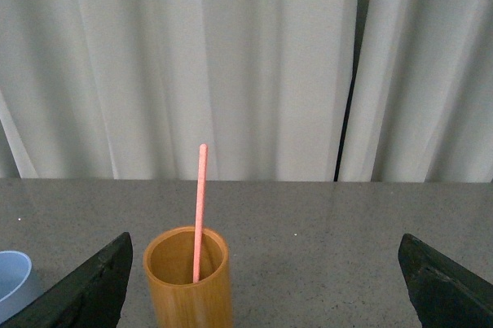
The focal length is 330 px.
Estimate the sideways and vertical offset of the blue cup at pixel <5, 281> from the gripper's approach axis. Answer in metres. 0.257m left; 0.212m down
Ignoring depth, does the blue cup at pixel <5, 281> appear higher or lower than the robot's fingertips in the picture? lower
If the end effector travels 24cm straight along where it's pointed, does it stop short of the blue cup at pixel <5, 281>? no
